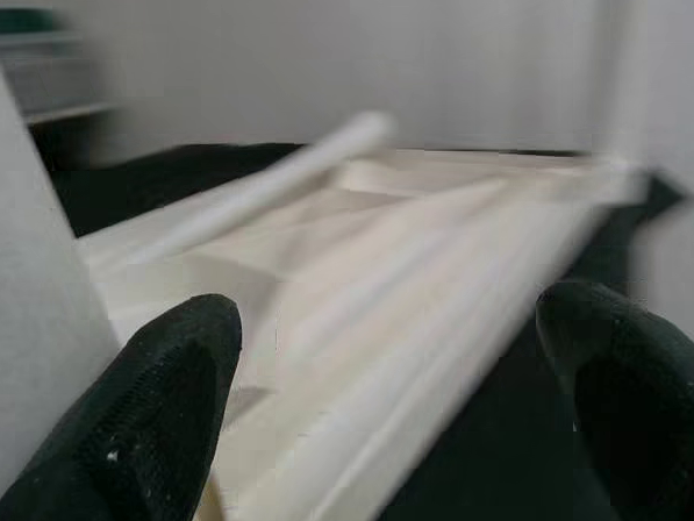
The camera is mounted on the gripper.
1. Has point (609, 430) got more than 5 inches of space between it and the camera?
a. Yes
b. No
b. No
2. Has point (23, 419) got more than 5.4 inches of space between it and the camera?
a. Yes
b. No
b. No
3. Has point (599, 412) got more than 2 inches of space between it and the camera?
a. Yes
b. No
a. Yes
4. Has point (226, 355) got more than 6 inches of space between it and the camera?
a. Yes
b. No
b. No
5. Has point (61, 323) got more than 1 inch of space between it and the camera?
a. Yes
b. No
a. Yes
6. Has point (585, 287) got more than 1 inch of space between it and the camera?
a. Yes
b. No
a. Yes
